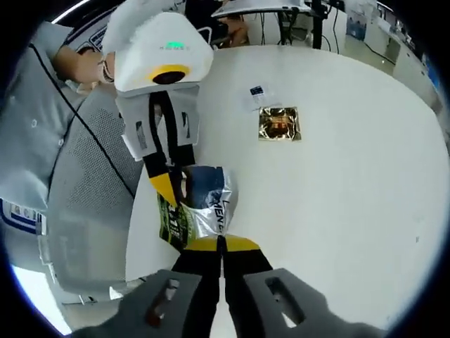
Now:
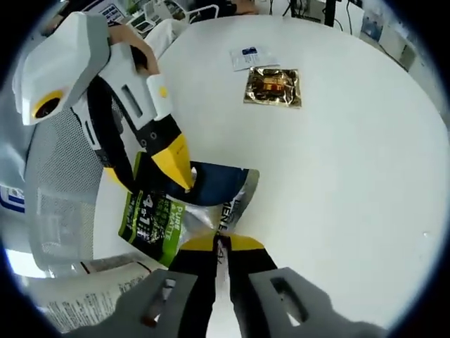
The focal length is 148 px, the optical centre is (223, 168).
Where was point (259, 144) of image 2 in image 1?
[273, 173]
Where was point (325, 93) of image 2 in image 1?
[318, 124]
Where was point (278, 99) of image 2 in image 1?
[284, 135]
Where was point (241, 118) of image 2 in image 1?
[258, 154]
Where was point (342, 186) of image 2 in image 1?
[335, 195]
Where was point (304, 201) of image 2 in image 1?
[307, 209]
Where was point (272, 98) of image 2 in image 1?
[279, 135]
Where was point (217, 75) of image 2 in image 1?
[234, 116]
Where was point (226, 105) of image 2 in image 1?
[245, 143]
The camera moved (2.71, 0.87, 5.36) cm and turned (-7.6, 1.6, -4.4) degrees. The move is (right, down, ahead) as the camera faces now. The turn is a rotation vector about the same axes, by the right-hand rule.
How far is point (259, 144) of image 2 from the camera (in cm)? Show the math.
Match in image 1: (273, 173)
Lens distortion: small
With the camera's turn undone = (273, 173) rotated by (7.6, -1.6, 4.4) degrees = (269, 157)
Disparity in y = 157 − 144 = 13 px
Pixels from centre = 157 − 168 = -11 px
Depth = (focal length × move down − pixels from centre × move ahead) / disparity = (148 × 0.87 − (-11) × 5.36) / 13 = (128.76 − (-58.96)) / 13 = 187.72 / 13 = 14.4 cm
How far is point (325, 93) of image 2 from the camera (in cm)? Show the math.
Match in image 1: (318, 124)
Lens distortion: too large to triangulate
Depth ≈ 12.9 cm
